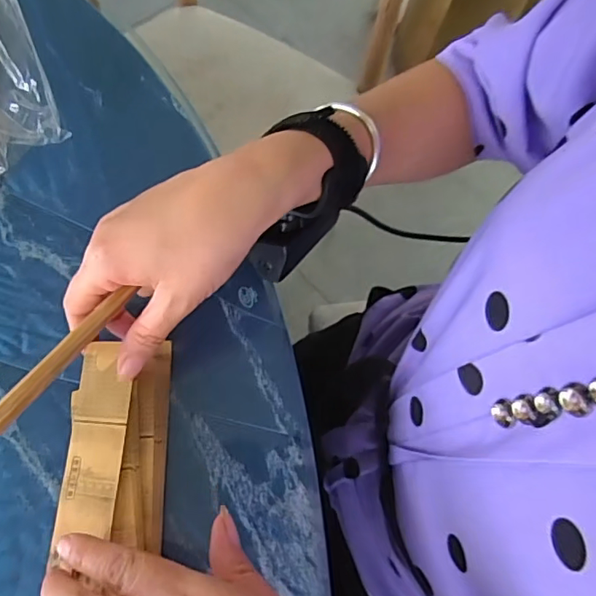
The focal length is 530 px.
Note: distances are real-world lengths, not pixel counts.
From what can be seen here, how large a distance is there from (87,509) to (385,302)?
0.349 m

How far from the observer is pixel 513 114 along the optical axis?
13.10 inches

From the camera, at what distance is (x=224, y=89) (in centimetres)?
77.4

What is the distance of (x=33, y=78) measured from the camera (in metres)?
0.364

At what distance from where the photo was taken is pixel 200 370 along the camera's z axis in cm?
32.4

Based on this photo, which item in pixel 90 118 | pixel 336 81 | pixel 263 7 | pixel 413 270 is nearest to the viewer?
pixel 90 118

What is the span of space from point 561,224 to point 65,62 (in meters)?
0.377

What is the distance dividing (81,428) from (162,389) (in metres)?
0.049

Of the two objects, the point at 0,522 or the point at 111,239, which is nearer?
the point at 111,239

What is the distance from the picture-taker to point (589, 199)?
8.46 inches

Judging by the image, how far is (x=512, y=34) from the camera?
1.049 ft

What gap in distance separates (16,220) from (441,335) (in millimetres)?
285

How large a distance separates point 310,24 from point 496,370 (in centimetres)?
143.1

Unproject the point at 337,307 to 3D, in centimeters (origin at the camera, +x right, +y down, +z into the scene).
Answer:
(4.2, 0.8, 69.6)

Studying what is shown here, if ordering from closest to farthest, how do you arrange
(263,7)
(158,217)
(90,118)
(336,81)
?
1. (158,217)
2. (90,118)
3. (336,81)
4. (263,7)

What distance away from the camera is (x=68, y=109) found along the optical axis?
0.380 meters

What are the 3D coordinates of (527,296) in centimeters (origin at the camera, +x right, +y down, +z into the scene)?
(9.2, -0.3, 24.1)

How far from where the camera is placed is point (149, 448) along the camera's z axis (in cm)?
28.7

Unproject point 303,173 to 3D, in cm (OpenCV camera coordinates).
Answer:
(0.0, -6.5, 26.9)

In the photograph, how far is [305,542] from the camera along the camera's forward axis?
29.7 cm

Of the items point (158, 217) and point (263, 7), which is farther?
point (263, 7)

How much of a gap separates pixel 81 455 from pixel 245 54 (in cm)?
71.6
